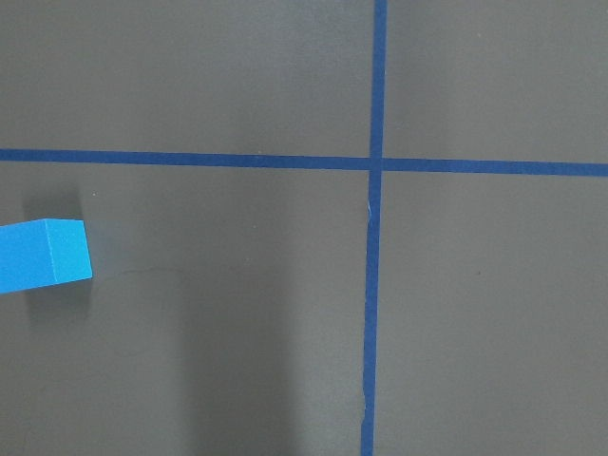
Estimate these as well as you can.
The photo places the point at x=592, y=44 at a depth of 34 centimetres.
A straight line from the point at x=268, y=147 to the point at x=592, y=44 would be 27 centimetres long.
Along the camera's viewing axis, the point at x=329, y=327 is 36 centimetres out.
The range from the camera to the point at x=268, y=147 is 36 centimetres.
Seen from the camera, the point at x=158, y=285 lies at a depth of 36 centimetres.
